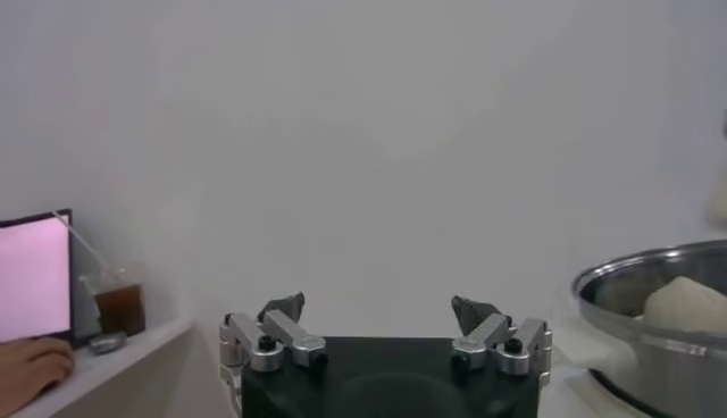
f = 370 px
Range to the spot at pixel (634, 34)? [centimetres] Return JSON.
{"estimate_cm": 61.3}
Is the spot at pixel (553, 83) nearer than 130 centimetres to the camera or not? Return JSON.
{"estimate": true}
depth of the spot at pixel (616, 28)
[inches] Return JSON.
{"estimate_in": 24.2}
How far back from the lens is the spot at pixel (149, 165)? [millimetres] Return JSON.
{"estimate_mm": 694}
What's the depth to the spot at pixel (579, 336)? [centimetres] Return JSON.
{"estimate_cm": 32.0}
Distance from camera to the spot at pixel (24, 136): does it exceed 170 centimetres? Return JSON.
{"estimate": false}
